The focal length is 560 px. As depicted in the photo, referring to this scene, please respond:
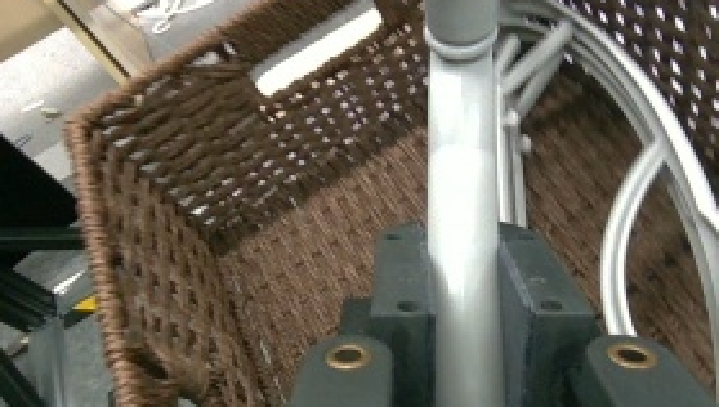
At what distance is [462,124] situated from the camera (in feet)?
0.390

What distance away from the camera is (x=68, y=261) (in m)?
1.335

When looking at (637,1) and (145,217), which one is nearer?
(637,1)

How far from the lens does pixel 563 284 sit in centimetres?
8.2

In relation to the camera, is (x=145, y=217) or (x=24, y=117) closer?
(x=145, y=217)

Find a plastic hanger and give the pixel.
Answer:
(462, 179)

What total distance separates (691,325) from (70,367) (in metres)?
1.263

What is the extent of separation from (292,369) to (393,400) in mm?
244

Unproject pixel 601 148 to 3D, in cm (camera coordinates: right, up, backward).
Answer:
(13.5, 3.1, -30.2)

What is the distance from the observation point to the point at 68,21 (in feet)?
4.760

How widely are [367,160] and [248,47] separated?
0.332 ft

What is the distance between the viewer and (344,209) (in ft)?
1.131

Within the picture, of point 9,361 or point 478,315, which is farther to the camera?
point 9,361

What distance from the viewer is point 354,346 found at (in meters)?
0.074

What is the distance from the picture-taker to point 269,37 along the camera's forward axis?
11.89 inches

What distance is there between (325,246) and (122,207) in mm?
113

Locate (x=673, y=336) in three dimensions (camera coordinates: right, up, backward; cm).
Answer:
(14.1, -6.0, -23.6)

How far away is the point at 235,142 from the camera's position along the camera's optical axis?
331 millimetres
